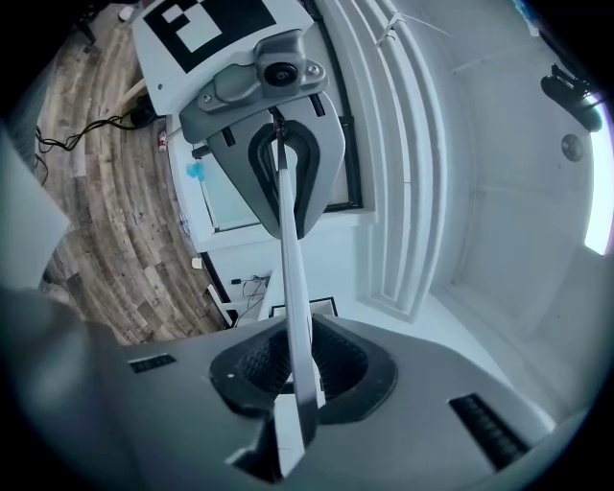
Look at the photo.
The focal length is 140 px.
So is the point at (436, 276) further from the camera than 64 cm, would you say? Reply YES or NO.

YES

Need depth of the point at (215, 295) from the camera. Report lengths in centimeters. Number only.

149

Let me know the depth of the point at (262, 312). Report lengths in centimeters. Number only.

98

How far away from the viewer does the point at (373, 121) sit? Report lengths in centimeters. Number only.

109

